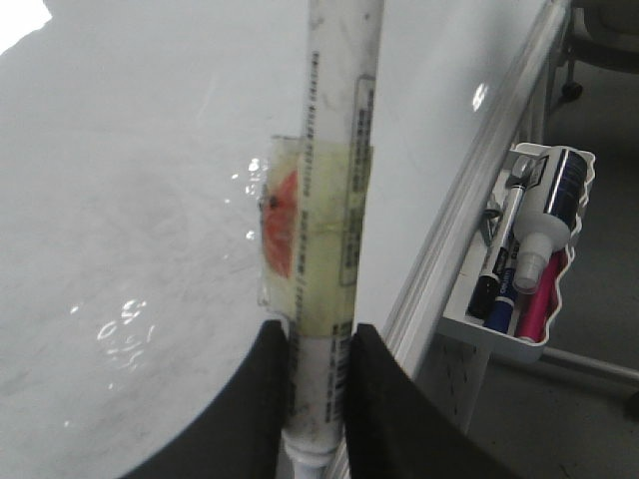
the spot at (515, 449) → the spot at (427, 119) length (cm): 100.9
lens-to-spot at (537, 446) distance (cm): 103.2
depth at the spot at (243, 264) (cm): 17.6
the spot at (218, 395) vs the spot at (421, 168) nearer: spot at (218, 395)
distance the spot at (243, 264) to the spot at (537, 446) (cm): 108.1
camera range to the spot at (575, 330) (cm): 116.9
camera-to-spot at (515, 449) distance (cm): 103.6
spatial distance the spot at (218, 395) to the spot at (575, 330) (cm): 127.3
